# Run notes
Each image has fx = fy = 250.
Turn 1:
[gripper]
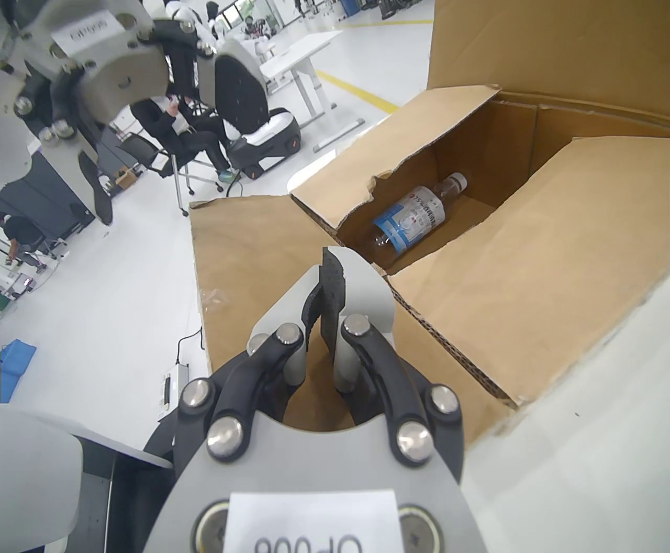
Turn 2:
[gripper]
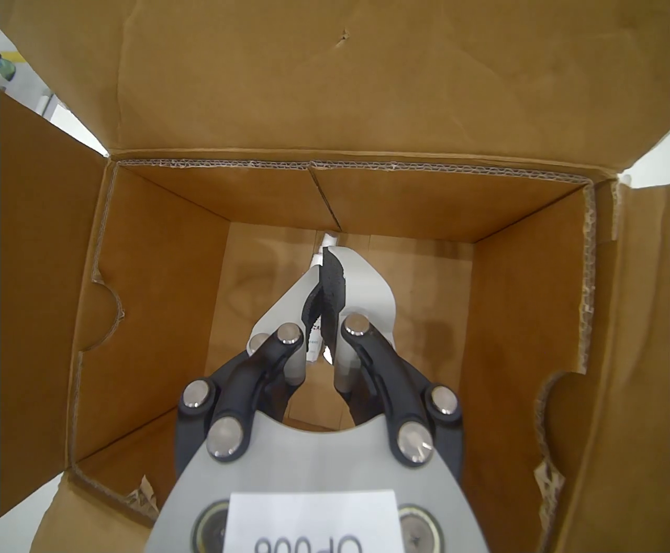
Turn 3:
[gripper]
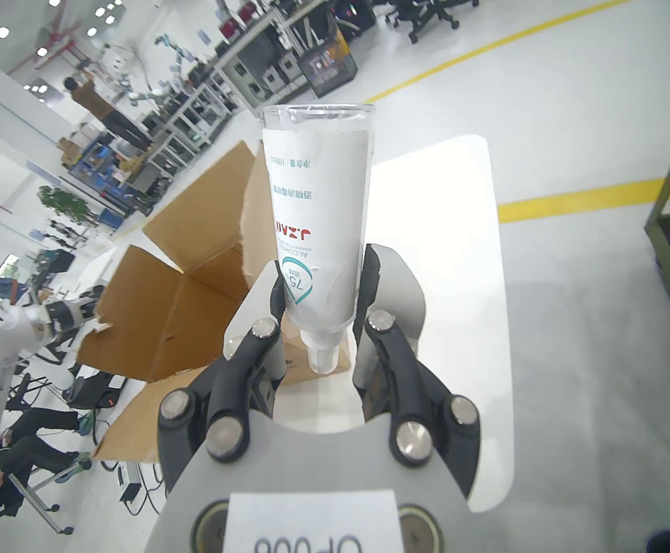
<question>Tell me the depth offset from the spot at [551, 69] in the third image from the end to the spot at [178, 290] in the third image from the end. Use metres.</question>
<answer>Approximately 1.65 m</answer>
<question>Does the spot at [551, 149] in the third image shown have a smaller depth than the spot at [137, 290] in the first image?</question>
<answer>Yes</answer>
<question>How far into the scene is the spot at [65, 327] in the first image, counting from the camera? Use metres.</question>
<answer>Approximately 2.26 m</answer>
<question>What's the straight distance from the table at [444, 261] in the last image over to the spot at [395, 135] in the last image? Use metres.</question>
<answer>Approximately 1.59 m</answer>
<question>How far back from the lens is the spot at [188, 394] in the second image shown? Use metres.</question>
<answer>Approximately 0.07 m</answer>
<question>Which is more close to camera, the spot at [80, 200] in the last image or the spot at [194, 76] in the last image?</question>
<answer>The spot at [194, 76] in the last image</answer>
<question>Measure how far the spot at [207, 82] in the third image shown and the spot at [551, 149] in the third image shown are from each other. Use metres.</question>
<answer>Approximately 5.20 m</answer>
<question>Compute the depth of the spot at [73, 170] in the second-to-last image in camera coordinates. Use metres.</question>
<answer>Approximately 0.16 m</answer>
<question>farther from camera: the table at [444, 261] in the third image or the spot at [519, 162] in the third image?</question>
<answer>The spot at [519, 162] in the third image</answer>
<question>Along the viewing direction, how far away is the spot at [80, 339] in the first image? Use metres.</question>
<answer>Approximately 2.02 m</answer>
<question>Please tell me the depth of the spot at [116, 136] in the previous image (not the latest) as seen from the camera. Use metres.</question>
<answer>Approximately 0.17 m</answer>
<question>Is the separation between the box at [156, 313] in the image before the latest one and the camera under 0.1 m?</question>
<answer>No</answer>
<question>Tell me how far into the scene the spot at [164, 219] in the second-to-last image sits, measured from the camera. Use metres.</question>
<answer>Approximately 0.23 m</answer>
